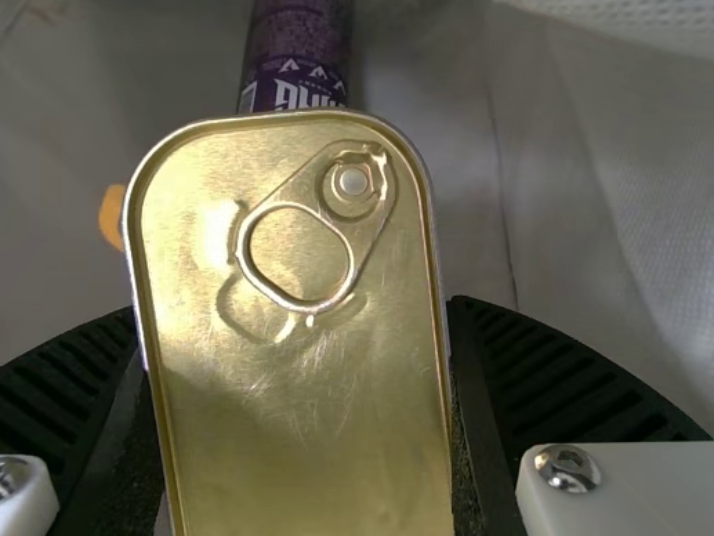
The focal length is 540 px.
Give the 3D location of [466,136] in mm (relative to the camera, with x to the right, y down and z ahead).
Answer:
(59, -72, 297)

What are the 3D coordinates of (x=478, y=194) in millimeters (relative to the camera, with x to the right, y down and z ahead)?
(62, -38, 280)

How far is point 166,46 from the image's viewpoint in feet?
1.028

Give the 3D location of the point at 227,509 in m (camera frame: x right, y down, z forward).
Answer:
(-0.023, 0.043, 0.095)

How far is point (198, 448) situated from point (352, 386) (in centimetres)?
2.9

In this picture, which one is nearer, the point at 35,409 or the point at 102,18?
the point at 35,409

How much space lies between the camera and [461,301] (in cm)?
11.1

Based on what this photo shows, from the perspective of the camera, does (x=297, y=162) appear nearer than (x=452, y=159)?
Yes

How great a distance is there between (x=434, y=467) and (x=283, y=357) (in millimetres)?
34

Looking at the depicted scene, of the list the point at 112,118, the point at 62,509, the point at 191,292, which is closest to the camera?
the point at 62,509

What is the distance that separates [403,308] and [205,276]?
0.035m

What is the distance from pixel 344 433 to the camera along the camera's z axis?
96 mm

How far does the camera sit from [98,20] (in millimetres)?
312

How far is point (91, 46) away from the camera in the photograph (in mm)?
303

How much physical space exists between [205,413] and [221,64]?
10.38 inches

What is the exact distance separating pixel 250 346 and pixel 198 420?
0.053 ft

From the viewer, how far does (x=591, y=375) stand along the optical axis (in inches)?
3.38

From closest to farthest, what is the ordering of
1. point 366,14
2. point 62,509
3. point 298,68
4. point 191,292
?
point 62,509
point 191,292
point 298,68
point 366,14

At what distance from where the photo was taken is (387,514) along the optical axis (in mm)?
97

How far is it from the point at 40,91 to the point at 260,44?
4.83 inches

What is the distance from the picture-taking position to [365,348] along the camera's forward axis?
0.096 metres

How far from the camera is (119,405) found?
84mm
